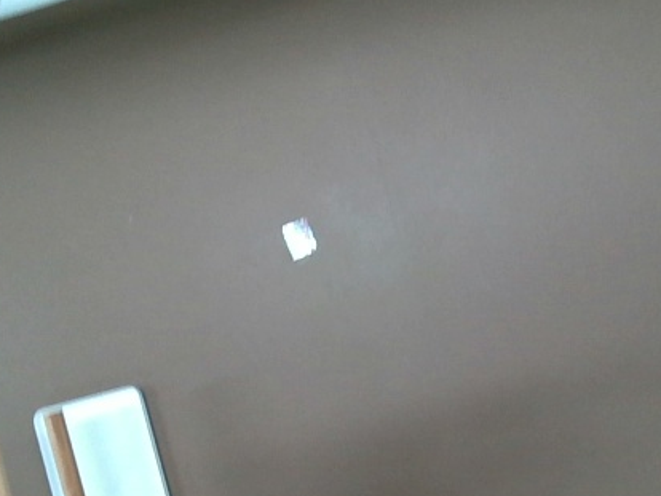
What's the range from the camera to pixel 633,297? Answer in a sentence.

From the viewpoint of this photo, pixel 633,297 is 21.1 inches away.

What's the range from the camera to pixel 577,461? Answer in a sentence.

From the viewpoint of this photo, pixel 577,461 is 20.9 inches away.

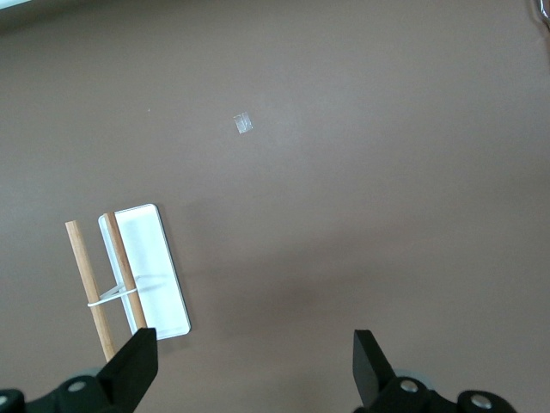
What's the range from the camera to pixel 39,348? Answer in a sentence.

From the viewpoint of this photo, pixel 39,348 is 24.3 inches away.

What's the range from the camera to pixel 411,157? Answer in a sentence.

From the viewpoint of this photo, pixel 411,157 is 21.5 inches away.

